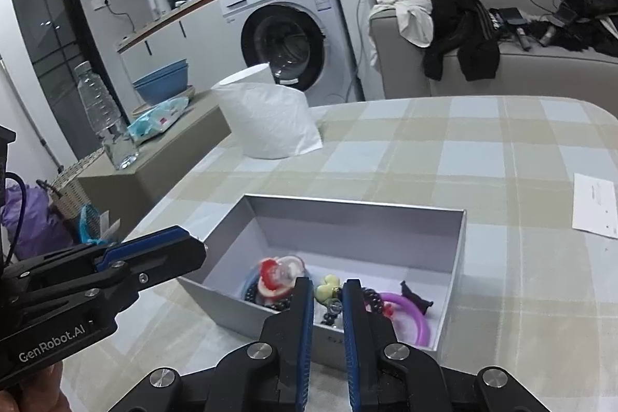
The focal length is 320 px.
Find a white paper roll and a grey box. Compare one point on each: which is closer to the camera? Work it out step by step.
White paper roll: at (268, 117), depth ≈ 43.7 cm
Grey box: at (378, 243), depth ≈ 23.5 cm
Comparison: 23.5 < 43.7
Closer to the camera: grey box
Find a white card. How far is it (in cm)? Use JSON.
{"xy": [594, 197], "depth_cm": 23.3}
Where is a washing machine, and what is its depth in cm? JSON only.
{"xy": [286, 21], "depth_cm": 127.2}
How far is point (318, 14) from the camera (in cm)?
123.9
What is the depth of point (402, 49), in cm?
104.7
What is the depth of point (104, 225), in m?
0.43
